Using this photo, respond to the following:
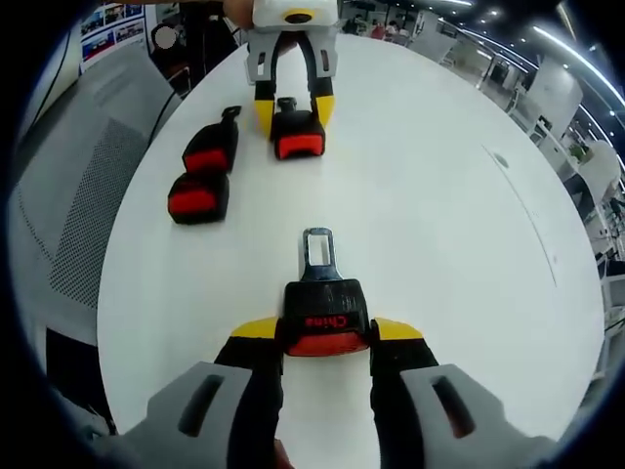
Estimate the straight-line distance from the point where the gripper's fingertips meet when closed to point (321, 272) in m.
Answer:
0.039

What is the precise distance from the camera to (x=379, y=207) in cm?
18.6

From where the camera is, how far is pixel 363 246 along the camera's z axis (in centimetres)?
16.4

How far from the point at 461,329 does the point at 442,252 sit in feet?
0.244

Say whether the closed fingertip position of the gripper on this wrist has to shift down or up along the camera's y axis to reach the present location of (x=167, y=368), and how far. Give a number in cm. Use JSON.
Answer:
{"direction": "down", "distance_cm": 3.7}

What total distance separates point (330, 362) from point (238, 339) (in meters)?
0.068

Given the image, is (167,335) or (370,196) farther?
(370,196)

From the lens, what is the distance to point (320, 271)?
140 mm

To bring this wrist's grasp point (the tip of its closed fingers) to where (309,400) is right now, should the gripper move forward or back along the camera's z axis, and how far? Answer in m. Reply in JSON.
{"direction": "back", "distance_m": 0.023}

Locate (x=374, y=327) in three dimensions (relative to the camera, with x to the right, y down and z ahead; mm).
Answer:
(30, 50, 100)

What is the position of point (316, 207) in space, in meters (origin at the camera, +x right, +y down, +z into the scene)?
(-0.001, -0.023, 0.179)

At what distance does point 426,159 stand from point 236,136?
0.776ft

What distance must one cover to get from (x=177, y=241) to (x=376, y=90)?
412mm

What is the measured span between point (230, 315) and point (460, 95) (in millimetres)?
767

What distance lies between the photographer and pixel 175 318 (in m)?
0.119

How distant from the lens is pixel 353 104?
28.4 cm

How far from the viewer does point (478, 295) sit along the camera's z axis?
148 mm

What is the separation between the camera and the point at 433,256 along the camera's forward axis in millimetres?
165

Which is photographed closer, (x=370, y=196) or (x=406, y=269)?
(x=406, y=269)

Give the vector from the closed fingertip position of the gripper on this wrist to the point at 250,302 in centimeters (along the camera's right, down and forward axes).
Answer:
(-5.1, -1.4, 0.8)

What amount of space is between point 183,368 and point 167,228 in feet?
0.404

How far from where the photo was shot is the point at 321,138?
0.621ft

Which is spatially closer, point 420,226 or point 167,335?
point 167,335

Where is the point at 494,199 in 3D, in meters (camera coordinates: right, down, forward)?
(0.265, -0.052, 0.224)

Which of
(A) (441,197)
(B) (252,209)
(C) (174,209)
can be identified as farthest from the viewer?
(A) (441,197)

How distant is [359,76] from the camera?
14.14 inches

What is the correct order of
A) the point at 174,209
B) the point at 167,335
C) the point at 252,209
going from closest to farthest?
1. the point at 167,335
2. the point at 174,209
3. the point at 252,209
